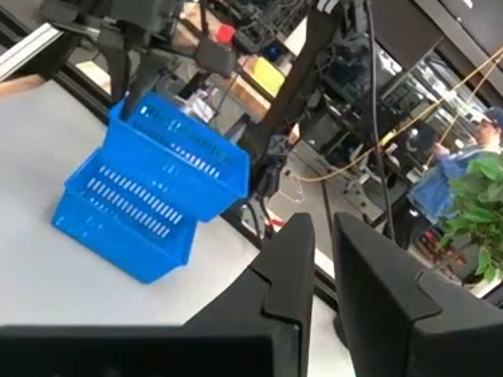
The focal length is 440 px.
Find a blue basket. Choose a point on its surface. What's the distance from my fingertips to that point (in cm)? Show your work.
Where the fingertips would meet: at (333, 237), depth ≈ 10.9 cm
Blue basket: at (146, 247), depth ≈ 47.0 cm
Forward = object depth − fingertip depth = 47.0 − 10.9 = 36.1 cm
Right of the fingertips ≈ -16.6 cm
Down from the fingertips ≈ 7.3 cm
Straight-line distance = √(forward² + right² + down²) = √(36.1² + (-16.6)² + 7.3²) = 40.4 cm
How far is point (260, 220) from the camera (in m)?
0.78
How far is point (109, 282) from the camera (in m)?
0.46
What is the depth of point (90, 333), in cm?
3.6
